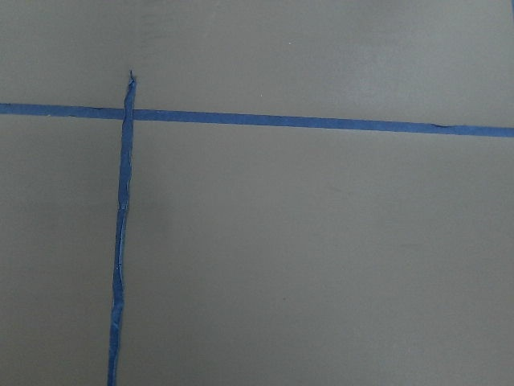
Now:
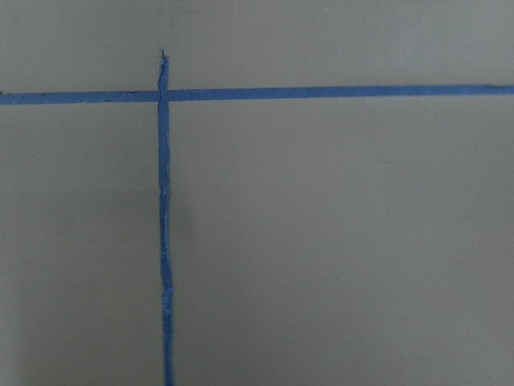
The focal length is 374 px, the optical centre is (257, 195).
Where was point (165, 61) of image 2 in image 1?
[132, 81]
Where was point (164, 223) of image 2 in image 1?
[120, 238]
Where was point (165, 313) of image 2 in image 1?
[114, 327]
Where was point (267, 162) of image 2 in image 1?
[226, 184]
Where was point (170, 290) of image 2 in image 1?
[122, 304]
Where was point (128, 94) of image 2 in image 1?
[93, 110]
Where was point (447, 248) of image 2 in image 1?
[390, 273]
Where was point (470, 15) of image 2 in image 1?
[420, 60]
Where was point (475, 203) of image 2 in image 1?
[417, 232]
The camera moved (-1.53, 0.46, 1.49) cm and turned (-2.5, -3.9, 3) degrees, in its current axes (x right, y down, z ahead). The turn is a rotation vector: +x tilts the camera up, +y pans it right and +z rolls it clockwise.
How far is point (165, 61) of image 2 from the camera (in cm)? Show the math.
Match in image 1: (132, 81)
Lens distortion: small
Corrected for the turn = (132, 81) rotated by (2.5, 3.9, -3) degrees = (152, 72)
Parallax in x = 152 - 165 = -13 px
Pixels from centre = 152 - 257 = -105 px
Depth = (focal length * move right - pixels from centre * move ahead) / parallax = (374 * (-1.53) - (-105) * 1.49) / (-13) = (-572.22 - (-156.45)) / (-13) = -415.77 / (-13) = 32.0 cm
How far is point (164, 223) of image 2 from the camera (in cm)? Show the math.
Match in image 1: (120, 238)
Lens distortion: small
Corrected for the turn = (120, 238) rotated by (2.5, 3.9, -3) degrees = (151, 227)
Parallax in x = 151 - 164 = -13 px
Pixels from centre = 151 - 257 = -106 px
Depth = (focal length * move right - pixels from centre * move ahead) / parallax = (374 * (-1.53) - (-106) * 1.49) / (-13) = (-572.22 - (-157.94)) / (-13) = -414.28 / (-13) = 31.9 cm
